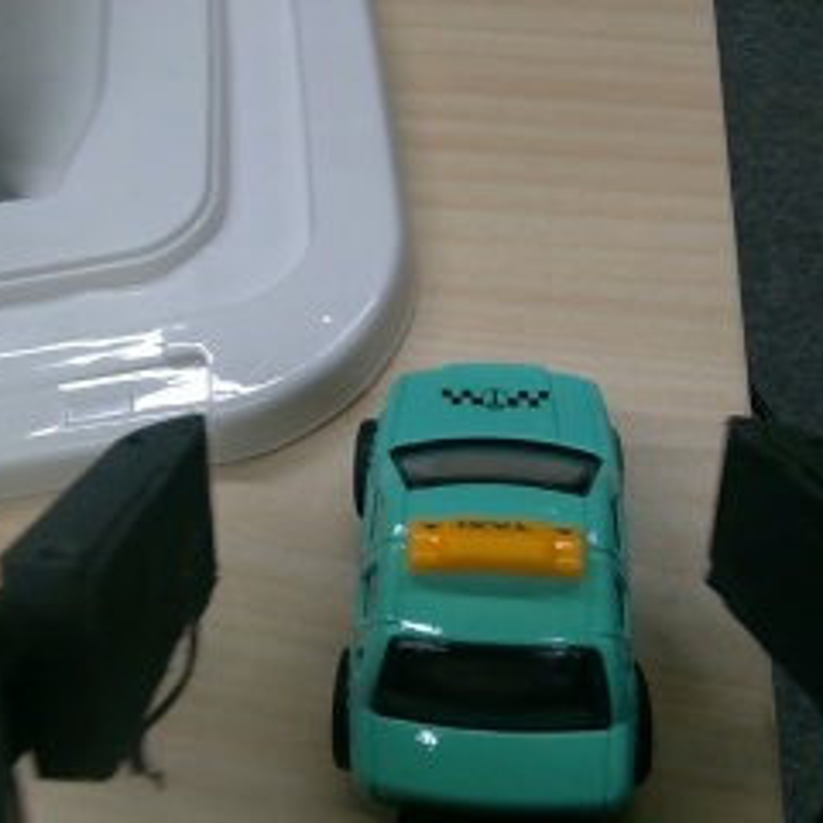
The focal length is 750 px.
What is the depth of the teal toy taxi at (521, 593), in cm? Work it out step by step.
Actual size ≈ 3.3 cm
Edges: (358, 593), (629, 593)
Size in the image = 629 - 358 = 271 px
Depth = focal length · actual size / size in the image = 750 · 3.3 / 271 = 9.1 cm
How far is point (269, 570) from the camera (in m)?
0.122
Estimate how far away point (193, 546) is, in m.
0.082
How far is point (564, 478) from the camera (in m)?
0.098
